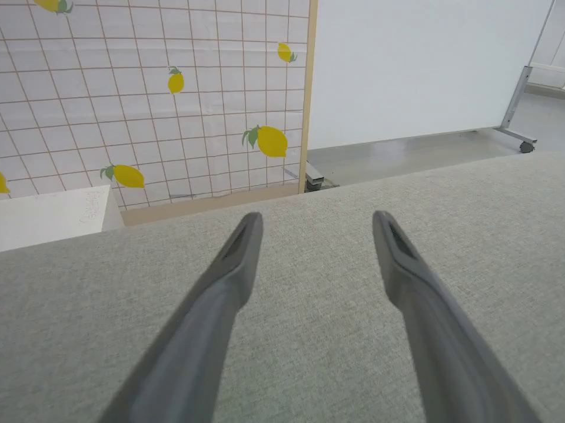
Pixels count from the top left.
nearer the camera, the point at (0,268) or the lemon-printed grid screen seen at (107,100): the point at (0,268)
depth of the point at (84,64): 52.9 centimetres
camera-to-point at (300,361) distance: 13.3 centimetres
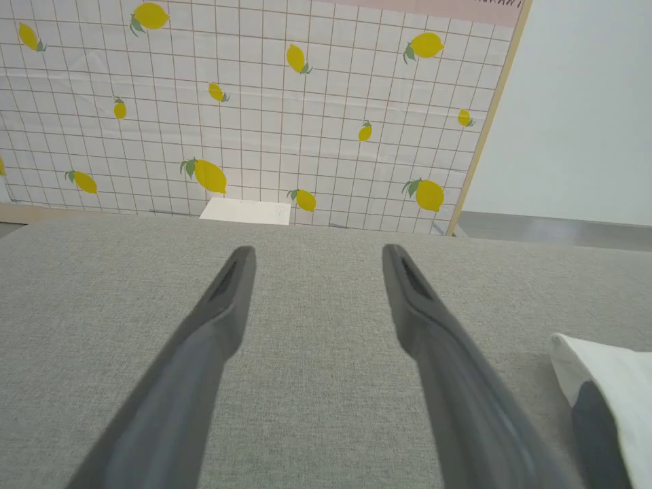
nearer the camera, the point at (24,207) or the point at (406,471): the point at (406,471)
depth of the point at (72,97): 74.0 centimetres
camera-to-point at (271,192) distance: 90.8 centimetres
